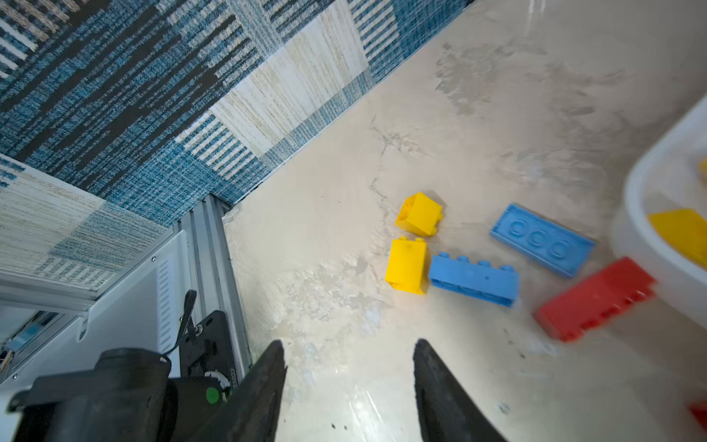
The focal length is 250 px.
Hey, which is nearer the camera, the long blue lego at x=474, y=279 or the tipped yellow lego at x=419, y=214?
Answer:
The long blue lego
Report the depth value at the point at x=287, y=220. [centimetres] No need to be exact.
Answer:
35 cm
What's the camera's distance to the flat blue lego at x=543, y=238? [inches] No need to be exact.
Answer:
8 in
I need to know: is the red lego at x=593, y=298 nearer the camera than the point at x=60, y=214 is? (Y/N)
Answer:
Y
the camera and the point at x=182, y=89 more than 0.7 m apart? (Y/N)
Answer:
N
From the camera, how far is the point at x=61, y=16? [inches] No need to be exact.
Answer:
10 in
